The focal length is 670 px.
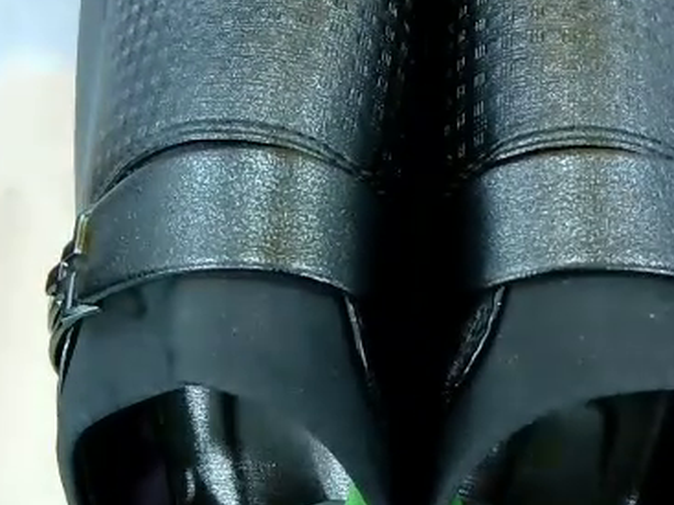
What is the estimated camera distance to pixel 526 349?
3.62 inches

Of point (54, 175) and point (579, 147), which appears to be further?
point (54, 175)

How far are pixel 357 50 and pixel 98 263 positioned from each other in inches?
2.24

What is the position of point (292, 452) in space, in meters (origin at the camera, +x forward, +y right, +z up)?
(0.120, -0.008, -0.037)

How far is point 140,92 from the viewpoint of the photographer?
112mm

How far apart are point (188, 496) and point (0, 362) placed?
230 millimetres

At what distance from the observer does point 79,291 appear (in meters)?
0.108

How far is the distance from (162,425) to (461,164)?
74 mm

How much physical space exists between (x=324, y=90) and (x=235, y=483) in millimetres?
76

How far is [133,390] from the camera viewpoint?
97 mm

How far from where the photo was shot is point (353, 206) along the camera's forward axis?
0.349 feet

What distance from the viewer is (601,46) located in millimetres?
102

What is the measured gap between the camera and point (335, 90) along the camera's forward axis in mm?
108

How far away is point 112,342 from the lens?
0.334 ft

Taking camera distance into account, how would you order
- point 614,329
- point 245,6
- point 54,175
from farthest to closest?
1. point 54,175
2. point 245,6
3. point 614,329

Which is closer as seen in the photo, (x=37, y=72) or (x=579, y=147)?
(x=579, y=147)

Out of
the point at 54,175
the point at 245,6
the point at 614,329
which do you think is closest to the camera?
the point at 614,329

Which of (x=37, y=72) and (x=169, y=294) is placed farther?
(x=37, y=72)

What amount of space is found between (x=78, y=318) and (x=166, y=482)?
4.1 centimetres

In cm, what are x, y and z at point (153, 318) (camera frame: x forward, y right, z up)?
(9.8, -2.8, -1.0)

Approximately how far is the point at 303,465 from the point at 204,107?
0.066 metres

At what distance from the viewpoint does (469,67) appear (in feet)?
0.378

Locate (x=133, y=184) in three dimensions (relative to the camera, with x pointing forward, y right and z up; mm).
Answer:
(107, -34, 11)
